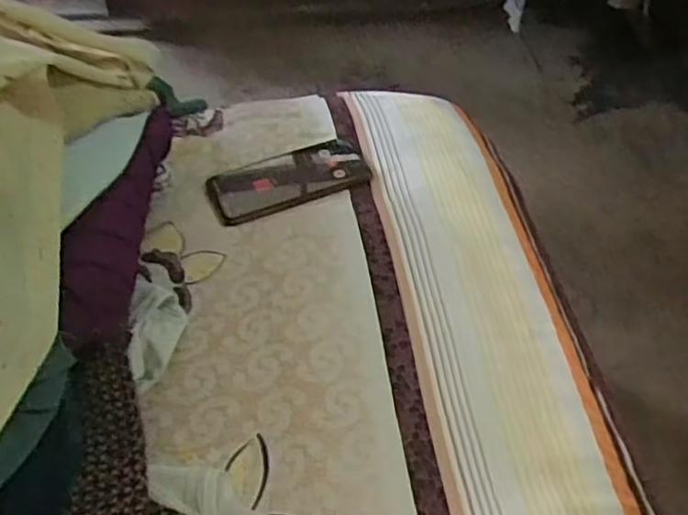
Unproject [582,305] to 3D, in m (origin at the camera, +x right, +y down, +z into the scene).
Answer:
(0.507, 0.103, 1.449)

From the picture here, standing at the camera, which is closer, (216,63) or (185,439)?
(185,439)

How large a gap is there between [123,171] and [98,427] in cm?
21.8

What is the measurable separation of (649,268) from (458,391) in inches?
46.97

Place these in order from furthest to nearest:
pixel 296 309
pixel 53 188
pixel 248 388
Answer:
1. pixel 296 309
2. pixel 248 388
3. pixel 53 188

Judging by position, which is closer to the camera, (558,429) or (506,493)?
(506,493)

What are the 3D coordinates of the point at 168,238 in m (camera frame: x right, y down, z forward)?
(-0.177, -0.019, 0.686)

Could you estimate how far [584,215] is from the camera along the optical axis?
71.03 inches

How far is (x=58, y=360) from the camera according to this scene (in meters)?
0.42

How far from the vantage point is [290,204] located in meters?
0.73

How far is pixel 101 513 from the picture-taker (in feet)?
1.48

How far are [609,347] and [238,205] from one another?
94.1 cm

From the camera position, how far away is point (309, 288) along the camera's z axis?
63.8 cm

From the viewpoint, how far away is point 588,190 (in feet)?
6.14

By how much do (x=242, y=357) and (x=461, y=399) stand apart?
7.47 inches

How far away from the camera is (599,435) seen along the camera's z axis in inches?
22.91

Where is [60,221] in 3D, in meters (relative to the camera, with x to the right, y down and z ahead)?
(-0.205, -0.026, 0.491)

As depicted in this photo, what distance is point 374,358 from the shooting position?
1.905ft

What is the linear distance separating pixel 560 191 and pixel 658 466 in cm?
88.2

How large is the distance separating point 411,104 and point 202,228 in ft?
1.17

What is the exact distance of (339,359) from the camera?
1.899 feet

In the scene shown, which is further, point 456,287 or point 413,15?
point 413,15

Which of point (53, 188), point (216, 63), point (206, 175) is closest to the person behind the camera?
point (53, 188)
